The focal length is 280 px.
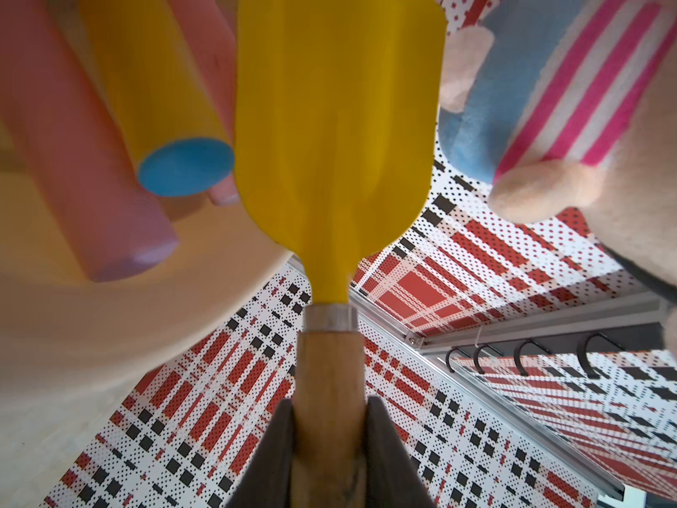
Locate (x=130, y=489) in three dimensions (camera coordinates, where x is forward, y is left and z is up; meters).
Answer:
(0.522, 0.390, -0.413)

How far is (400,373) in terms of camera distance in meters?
0.668

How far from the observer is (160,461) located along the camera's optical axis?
21.36 inches

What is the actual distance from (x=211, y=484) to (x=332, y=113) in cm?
68.7

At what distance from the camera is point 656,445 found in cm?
42.6

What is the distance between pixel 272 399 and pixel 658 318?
59.5 centimetres

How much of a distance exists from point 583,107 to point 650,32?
2.7 cm

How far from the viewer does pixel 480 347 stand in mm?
426

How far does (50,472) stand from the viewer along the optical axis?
41.1 cm

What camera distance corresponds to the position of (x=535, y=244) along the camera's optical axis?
292mm

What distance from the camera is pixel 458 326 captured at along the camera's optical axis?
512mm

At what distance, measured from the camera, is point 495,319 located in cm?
42.4

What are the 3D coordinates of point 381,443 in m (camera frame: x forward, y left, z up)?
(0.074, -0.011, -0.045)

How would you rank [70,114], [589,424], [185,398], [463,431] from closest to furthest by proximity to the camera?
[70,114] < [589,424] < [185,398] < [463,431]

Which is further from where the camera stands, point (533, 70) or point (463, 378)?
point (463, 378)

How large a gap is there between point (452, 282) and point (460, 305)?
0.178ft

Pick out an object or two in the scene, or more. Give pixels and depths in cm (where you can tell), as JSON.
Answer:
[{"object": "hanging doll", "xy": [577, 109], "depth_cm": 10.9}, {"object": "yellow trowel", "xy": [335, 131], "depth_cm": 9.5}, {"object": "blue-capped yellow handle", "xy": [180, 168]}, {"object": "pink handle", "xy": [63, 146], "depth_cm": 6.9}, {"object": "bucket", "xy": [49, 329]}]

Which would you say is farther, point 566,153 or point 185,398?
point 185,398
